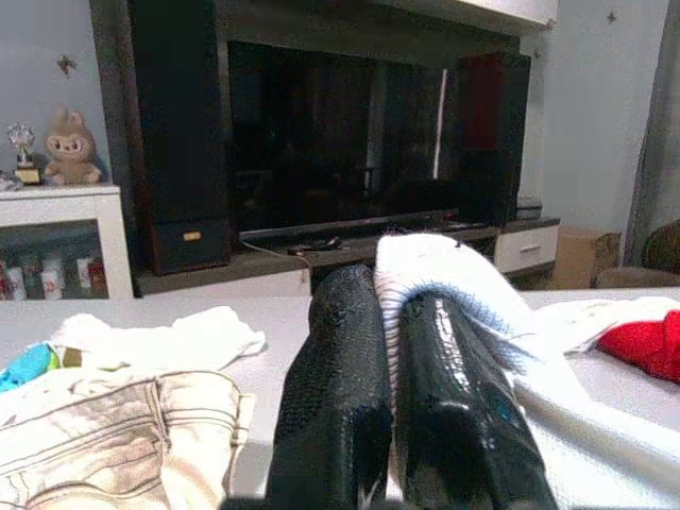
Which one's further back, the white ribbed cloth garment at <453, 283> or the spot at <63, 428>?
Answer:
The spot at <63, 428>.
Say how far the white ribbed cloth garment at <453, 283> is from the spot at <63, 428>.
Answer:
37.6 centimetres.
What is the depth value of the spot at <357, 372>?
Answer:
6.3 centimetres.
